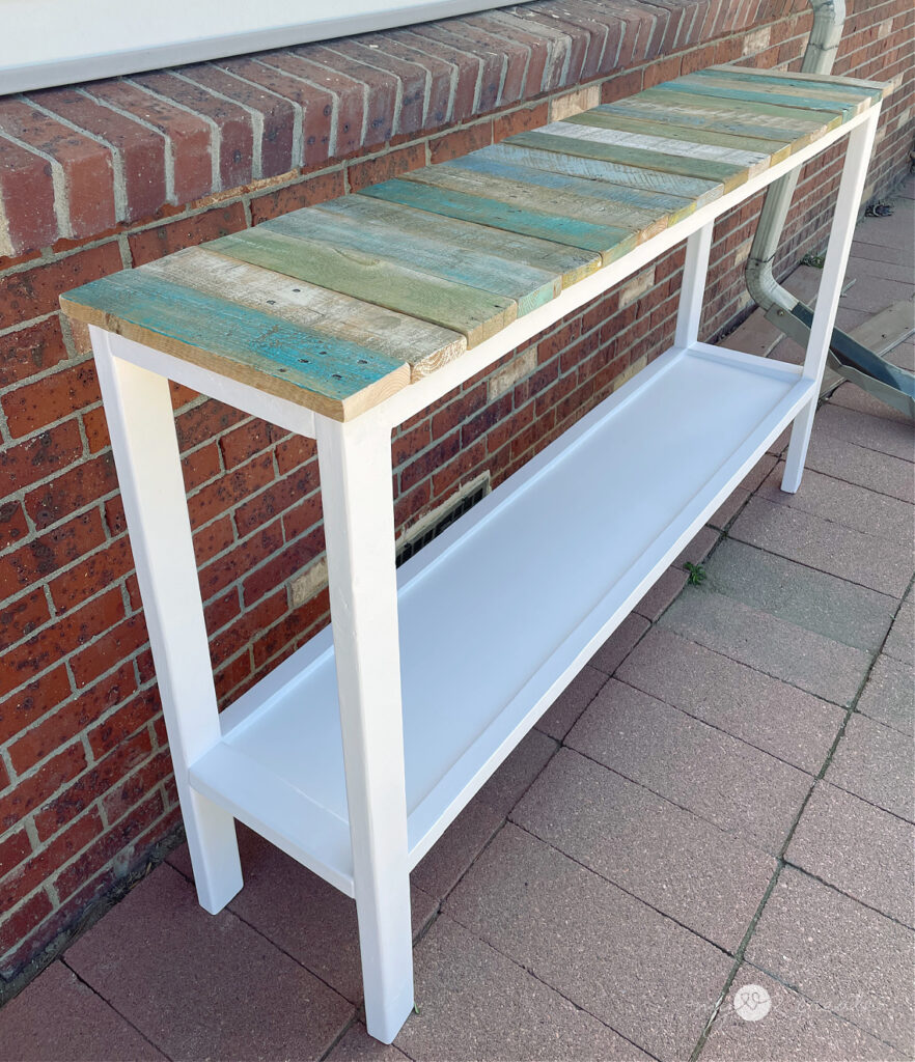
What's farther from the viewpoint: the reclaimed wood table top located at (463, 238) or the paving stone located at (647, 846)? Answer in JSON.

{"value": "paving stone"}

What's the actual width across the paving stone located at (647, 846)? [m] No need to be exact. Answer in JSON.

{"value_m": 0.4}

